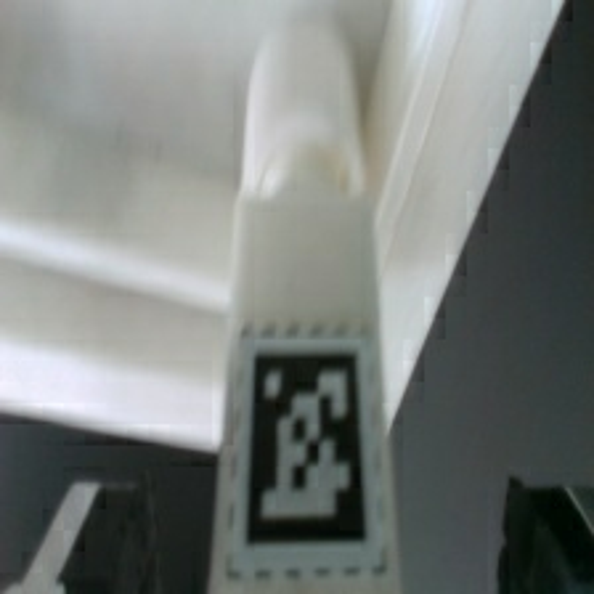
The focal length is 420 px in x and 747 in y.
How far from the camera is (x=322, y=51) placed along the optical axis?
0.371ft

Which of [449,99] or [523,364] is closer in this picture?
[449,99]

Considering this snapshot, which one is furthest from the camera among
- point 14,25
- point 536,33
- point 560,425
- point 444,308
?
point 560,425

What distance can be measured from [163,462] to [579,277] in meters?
0.201

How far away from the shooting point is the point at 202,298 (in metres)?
0.134

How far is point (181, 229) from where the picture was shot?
129 millimetres

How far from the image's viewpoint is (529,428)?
21.7cm

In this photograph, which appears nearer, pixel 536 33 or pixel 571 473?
pixel 536 33

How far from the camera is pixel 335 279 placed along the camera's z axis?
0.085 m

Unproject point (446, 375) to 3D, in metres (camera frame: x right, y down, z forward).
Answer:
(0.068, 0.022, 0.196)

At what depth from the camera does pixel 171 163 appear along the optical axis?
5.27 inches

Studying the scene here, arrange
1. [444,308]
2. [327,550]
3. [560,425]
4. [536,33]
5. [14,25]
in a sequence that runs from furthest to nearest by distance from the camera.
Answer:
[560,425] → [444,308] → [14,25] → [536,33] → [327,550]

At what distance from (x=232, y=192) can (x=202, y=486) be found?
0.131m

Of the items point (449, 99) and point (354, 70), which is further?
point (354, 70)

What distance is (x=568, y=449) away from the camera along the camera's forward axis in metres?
0.227

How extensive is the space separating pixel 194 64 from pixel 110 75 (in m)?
0.025

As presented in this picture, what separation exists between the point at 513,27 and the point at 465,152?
2.0 cm

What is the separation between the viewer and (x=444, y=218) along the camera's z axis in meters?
0.117

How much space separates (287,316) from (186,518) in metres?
0.195

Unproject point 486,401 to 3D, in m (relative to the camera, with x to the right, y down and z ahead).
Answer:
(0.091, 0.030, 0.206)

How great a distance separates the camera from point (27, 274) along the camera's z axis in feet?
0.426

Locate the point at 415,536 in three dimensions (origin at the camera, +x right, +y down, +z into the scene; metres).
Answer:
(0.072, 0.088, 0.267)

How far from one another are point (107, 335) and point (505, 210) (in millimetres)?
140
